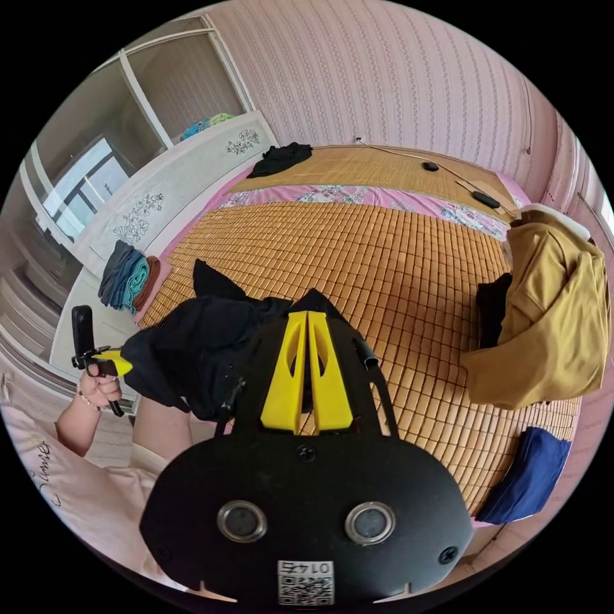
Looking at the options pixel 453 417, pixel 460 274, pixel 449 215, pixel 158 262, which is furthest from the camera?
pixel 158 262

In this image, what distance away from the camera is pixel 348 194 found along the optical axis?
65.8 centimetres

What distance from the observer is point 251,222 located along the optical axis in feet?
2.384

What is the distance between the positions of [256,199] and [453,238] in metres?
0.935

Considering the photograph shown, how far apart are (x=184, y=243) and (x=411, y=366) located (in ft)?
3.855

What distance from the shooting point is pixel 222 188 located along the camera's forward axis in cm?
108.1

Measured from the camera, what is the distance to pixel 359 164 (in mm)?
823

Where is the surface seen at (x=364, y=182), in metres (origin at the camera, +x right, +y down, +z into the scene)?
(0.274, -0.616, 0.690)

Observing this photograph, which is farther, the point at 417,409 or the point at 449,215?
the point at 449,215

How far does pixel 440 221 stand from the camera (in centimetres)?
47.6

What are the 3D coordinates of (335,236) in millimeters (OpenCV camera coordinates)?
(95, -249, 546)

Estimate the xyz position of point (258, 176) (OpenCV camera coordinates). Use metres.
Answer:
(-0.348, -1.000, 1.069)

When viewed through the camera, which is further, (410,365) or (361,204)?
(361,204)

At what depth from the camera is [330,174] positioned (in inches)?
31.81

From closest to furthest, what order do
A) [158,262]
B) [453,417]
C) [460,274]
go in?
1. [453,417]
2. [460,274]
3. [158,262]

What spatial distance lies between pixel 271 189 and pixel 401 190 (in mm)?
688

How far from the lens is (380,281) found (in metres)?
0.430

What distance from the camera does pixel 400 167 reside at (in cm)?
72.3

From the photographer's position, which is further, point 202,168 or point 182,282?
point 202,168

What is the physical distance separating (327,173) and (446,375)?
107.7cm

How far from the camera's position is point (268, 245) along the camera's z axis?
606 mm

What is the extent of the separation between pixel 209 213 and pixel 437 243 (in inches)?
48.21

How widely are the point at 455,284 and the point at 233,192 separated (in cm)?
135.1
